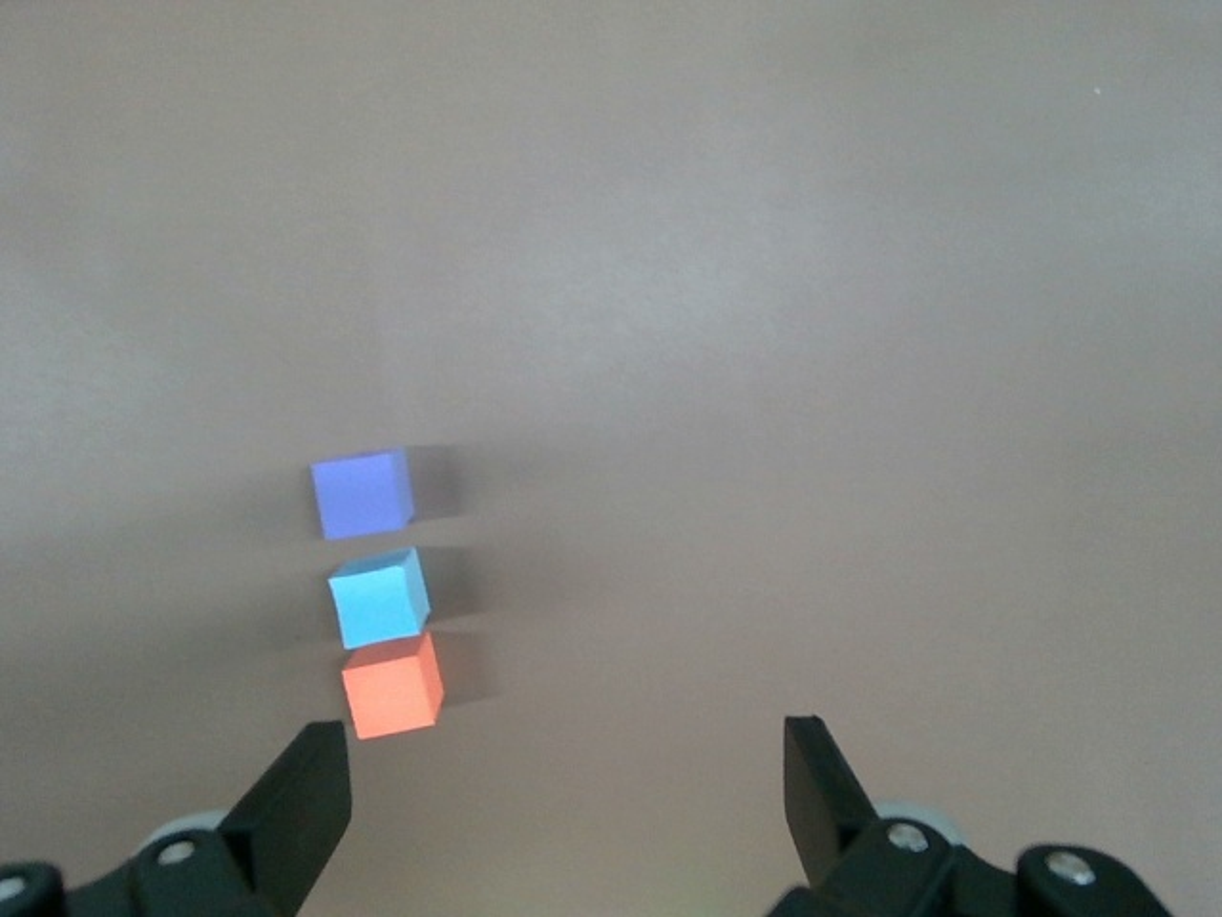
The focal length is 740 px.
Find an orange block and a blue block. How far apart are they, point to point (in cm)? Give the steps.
Orange block: at (392, 679), depth ≈ 59.3 cm
Blue block: at (379, 593), depth ≈ 57.9 cm
Offset in the image plane ≈ 7.2 cm
Depth offset = 59.3 - 57.9 = 1.4 cm
Distance = sqrt(offset in the image plane^2 + depth offset^2) = sqrt(7.2^2 + 1.4^2) = 7.3 cm
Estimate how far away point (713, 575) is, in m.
0.668
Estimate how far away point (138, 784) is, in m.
0.645
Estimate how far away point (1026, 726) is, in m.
0.717
